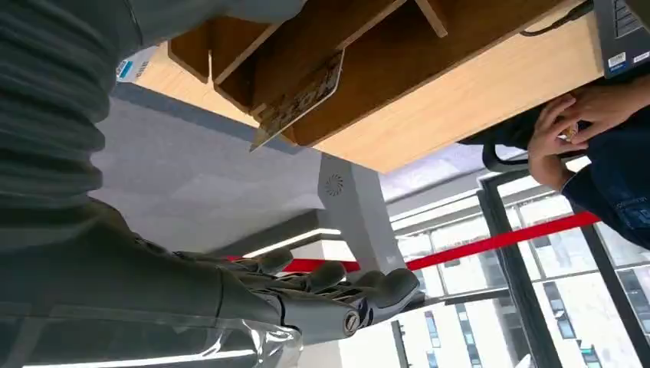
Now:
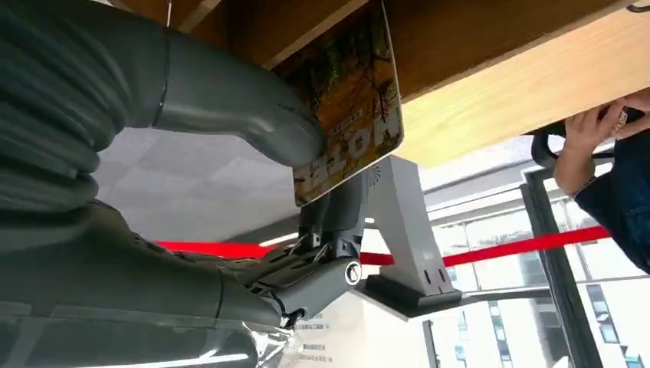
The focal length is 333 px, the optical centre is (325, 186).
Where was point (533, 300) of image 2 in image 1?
[496, 302]
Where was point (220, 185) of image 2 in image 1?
[184, 204]
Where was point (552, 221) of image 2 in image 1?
[507, 225]
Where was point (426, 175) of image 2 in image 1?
[389, 185]
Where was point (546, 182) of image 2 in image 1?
[499, 188]
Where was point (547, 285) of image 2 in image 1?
[507, 286]
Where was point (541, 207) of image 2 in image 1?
[497, 212]
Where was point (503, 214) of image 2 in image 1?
[464, 220]
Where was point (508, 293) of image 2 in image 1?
[472, 295]
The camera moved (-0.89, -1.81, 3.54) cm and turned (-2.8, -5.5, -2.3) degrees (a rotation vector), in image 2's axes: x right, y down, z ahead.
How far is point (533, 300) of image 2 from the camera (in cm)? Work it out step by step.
Same point in image 1: (496, 302)
Lens distortion: small
Without the rotation = (496, 302) rotated by (2.8, 5.5, 2.3) degrees = (530, 298)
Shift in x = 530 - 533 = -3 px, too small to triangulate
Depth by eye: about 298.8 cm
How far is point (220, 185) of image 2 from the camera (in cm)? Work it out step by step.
Same point in image 1: (184, 204)
Lens distortion: small
Without the rotation = (184, 204) rotated by (2.8, 5.5, 2.3) degrees = (220, 183)
Shift in y = 183 - 185 = -2 px, too small to triangulate
Depth by eye: about 260.9 cm
